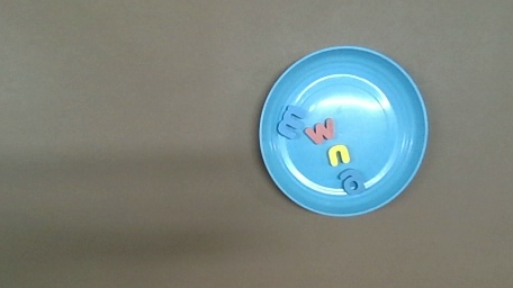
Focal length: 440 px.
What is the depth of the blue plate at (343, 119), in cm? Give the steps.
True size ≈ 19.7 cm
Opposite edges: (283, 191), (403, 71)
Apparent size = √((403 - 283)² + (191 - 71)²) = 170 px
Depth = focal length · true size / apparent size = 440 · 19.7 / 170 = 51.0 cm
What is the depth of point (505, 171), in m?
0.545
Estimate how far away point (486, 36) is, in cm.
51.2
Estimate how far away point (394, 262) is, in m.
0.568
